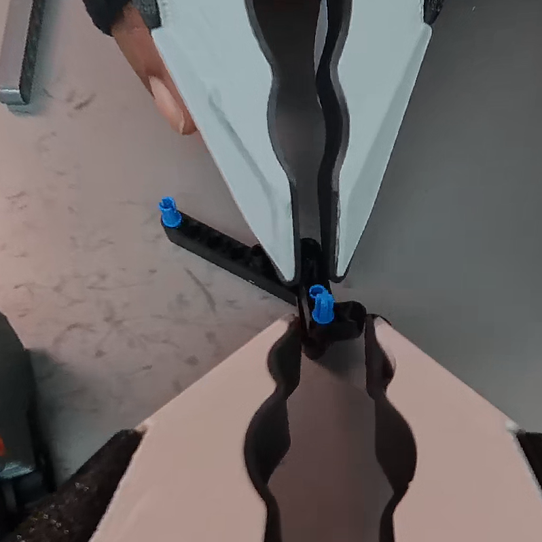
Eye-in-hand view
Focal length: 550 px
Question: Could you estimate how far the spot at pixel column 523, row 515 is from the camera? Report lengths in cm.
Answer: 7.0 cm.

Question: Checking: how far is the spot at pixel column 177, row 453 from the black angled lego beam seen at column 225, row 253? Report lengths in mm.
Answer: 94 mm.

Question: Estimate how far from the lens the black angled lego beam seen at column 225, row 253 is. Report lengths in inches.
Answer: 7.0 in.

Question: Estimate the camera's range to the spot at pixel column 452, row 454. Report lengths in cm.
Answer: 8.4 cm.

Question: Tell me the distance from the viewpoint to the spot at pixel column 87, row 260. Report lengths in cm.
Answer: 18.7 cm.

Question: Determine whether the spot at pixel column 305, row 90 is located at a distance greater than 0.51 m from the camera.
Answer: No.

